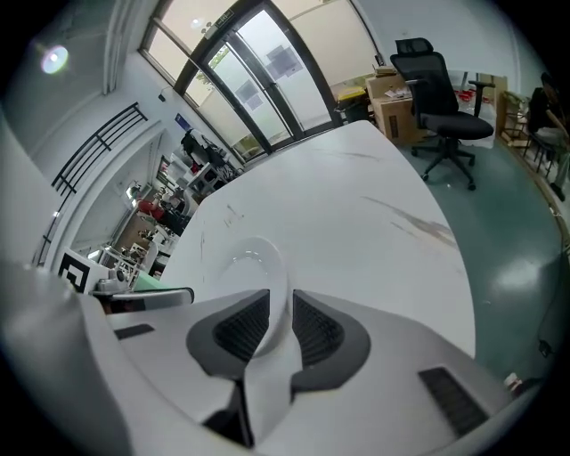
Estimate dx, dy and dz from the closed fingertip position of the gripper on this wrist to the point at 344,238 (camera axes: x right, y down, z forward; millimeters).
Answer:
(69, -40, 20)

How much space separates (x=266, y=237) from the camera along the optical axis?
189 mm

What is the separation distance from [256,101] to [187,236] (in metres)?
2.806

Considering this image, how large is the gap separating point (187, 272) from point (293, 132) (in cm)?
284.1

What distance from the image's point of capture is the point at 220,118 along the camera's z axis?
2398mm

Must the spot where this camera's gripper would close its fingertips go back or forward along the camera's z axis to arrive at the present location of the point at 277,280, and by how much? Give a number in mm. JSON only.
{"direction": "forward", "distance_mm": 33}

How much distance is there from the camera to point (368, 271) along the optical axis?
0.098 meters

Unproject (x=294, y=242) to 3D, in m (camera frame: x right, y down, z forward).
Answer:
(0.014, 0.021, 0.157)

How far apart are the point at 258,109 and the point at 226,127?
3.227ft

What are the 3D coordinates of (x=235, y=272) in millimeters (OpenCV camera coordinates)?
(-68, 69, 184)

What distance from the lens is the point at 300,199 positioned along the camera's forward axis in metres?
0.197

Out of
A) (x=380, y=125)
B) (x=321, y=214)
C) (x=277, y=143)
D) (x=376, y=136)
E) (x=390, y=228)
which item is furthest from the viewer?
(x=277, y=143)

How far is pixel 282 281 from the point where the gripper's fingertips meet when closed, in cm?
3.0

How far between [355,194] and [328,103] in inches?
100.34

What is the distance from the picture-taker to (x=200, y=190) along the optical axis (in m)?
3.067

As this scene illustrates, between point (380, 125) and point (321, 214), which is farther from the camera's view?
point (380, 125)

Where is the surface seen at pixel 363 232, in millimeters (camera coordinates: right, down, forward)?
(78, 8, 118)

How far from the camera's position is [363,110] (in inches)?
53.99

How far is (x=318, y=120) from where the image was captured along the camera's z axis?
2.023 metres

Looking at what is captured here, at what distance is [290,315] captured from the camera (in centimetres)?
11.1

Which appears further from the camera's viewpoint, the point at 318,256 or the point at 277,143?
the point at 277,143

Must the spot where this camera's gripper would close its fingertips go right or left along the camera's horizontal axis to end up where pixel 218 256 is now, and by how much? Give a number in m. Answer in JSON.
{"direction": "left", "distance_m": 0.111}

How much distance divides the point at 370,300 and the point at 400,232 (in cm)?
6.6

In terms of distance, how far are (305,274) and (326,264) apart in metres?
0.022

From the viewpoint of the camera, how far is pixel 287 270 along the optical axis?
141 mm

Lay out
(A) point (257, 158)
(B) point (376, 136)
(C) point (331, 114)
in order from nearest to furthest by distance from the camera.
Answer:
1. (B) point (376, 136)
2. (C) point (331, 114)
3. (A) point (257, 158)

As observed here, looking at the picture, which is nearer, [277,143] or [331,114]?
[331,114]
